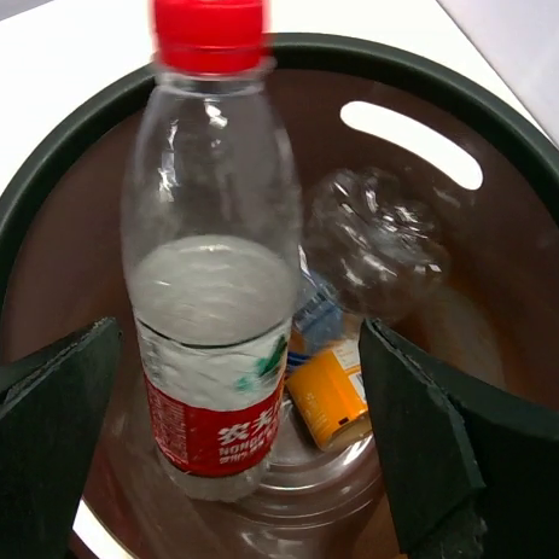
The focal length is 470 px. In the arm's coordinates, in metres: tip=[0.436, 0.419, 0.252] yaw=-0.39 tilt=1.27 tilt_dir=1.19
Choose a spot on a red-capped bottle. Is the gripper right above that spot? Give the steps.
Red-capped bottle: pixel (211, 203)
Where the gripper would land: (238, 329)
Error right in the picture ≈ -0.007 m
Error up in the picture ≈ 0.030 m
Picture right, in the arm's axes = (cos(yaw), sin(yaw)) = (cos(-0.39), sin(-0.39)) = (0.925, -0.380)
Picture up, in the arm's axes = (-sin(yaw), cos(yaw)) = (0.380, 0.925)
Move = error right * picture right + error up * picture up = -0.007 * (0.925, -0.380) + 0.030 * (0.380, 0.925) = (0.005, 0.030) m
Goal = tip + move = (0.436, 0.419) + (0.005, 0.030) = (0.441, 0.449) m
Distance to move = sqrt(0.005^2 + 0.030^2) = 0.030 m
Lined up (within 0.02 m)? 0.030 >= 0.02, so no
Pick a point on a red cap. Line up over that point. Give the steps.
Red cap: pixel (208, 21)
Where the gripper would land: (238, 329)
Error right in the picture ≈ -0.004 m
Error up in the picture ≈ 0.058 m
Picture right, in the arm's axes = (cos(yaw), sin(yaw)) = (cos(-0.39), sin(-0.39)) = (0.925, -0.380)
Picture up, in the arm's axes = (-sin(yaw), cos(yaw)) = (0.380, 0.925)
Move = error right * picture right + error up * picture up = -0.004 * (0.925, -0.380) + 0.058 * (0.380, 0.925) = (0.018, 0.055) m
Goal = tip + move = (0.436, 0.419) + (0.018, 0.055) = (0.454, 0.474) m
Distance to move = sqrt(0.018^2 + 0.055^2) = 0.058 m
Lined up before the move (within 0.02 m)? 0.058 >= 0.02, so no
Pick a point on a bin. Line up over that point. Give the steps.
Bin: pixel (539, 266)
Where the gripper would land: (238, 329)
Error right in the picture ≈ 0.100 m
Error up in the picture ≈ 0.022 m
Picture right, in the arm's axes = (cos(yaw), sin(yaw)) = (cos(-0.39), sin(-0.39)) = (0.925, -0.380)
Picture up, in the arm's axes = (-sin(yaw), cos(yaw)) = (0.380, 0.925)
Move = error right * picture right + error up * picture up = 0.100 * (0.925, -0.380) + 0.022 * (0.380, 0.925) = (0.101, -0.018) m
Goal = tip + move = (0.436, 0.419) + (0.101, -0.018) = (0.537, 0.401) m
Distance to move = sqrt(0.101^2 + (-0.018)^2) = 0.103 m
Lined up before the move (within 0.02 m)? 0.103 >= 0.02, so no
